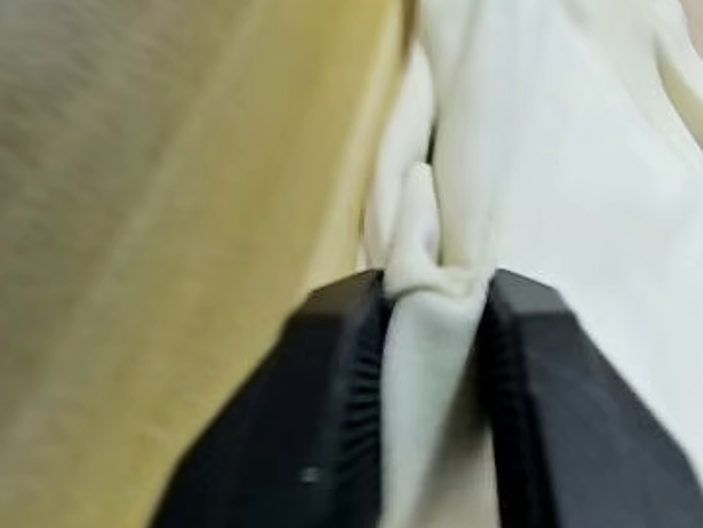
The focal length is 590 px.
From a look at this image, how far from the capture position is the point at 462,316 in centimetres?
7.9

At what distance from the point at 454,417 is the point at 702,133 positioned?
20.6 centimetres

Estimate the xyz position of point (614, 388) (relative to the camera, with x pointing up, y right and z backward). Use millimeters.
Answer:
(-14, 30, -66)

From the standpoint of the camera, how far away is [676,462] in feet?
0.205

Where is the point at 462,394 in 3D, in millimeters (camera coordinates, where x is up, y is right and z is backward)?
(-18, 15, -79)

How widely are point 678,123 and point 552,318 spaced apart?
194 mm

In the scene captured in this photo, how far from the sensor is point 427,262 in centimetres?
9.1

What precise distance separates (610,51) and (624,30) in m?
0.015

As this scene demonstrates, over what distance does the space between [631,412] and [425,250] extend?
4.1 cm

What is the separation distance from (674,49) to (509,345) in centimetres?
21.8

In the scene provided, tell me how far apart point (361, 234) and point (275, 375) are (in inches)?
2.69

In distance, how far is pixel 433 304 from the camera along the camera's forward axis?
0.080 m

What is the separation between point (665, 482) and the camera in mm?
61

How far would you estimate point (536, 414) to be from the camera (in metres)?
0.063

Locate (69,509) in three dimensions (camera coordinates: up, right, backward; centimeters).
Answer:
(-4.1, -4.7, -10.3)

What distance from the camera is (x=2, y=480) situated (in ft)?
0.326

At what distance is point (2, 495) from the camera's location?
3.90 inches

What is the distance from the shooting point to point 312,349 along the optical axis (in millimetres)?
69
